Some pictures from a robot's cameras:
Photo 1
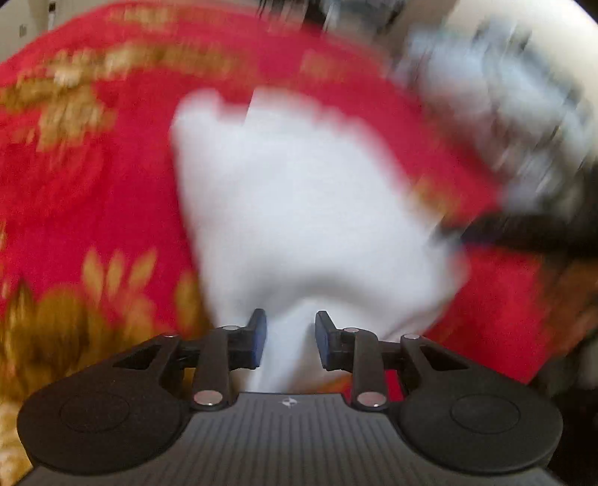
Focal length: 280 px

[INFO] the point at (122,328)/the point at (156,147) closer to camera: the point at (122,328)
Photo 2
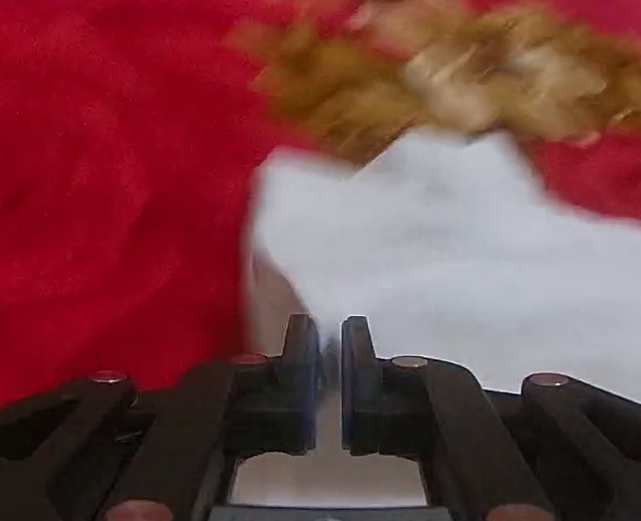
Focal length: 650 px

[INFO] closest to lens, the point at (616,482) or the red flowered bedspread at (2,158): the point at (616,482)
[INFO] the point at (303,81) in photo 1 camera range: 492 millimeters
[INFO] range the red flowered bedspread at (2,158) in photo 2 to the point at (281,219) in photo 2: 139 millimeters
